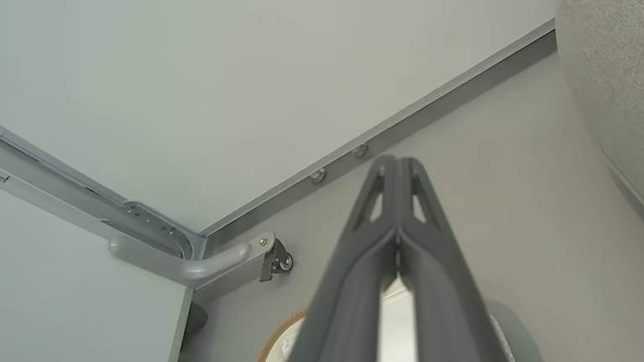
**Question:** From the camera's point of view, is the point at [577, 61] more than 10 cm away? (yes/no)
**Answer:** Yes

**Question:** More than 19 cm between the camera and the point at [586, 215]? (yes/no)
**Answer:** Yes

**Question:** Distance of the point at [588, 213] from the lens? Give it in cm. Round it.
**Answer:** Approx. 47 cm

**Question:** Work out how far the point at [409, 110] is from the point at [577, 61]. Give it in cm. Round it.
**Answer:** Approx. 41 cm

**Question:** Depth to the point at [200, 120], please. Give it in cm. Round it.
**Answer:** Approx. 73 cm

